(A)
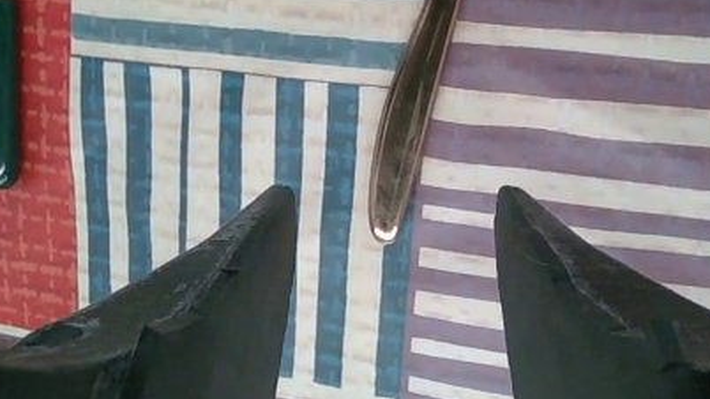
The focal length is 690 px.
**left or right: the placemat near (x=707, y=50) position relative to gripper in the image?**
Right

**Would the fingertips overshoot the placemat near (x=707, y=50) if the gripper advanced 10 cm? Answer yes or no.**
Yes

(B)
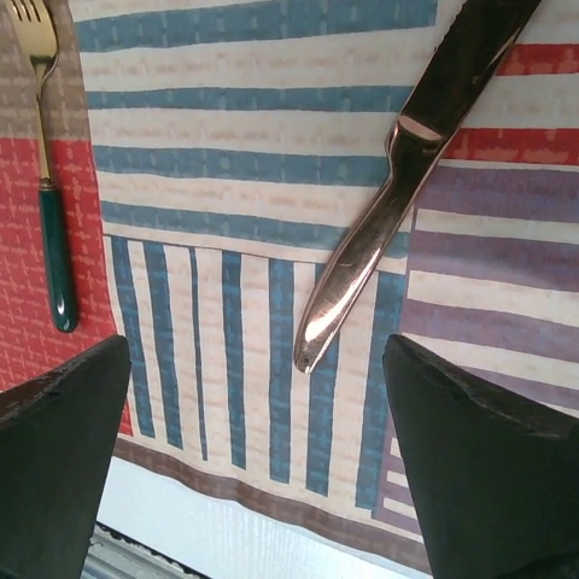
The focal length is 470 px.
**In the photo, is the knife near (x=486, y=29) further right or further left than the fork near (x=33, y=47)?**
Right

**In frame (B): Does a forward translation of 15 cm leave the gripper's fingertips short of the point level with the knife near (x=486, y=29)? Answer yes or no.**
No

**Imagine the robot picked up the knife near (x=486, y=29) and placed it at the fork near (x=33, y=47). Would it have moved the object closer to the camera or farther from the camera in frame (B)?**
Farther

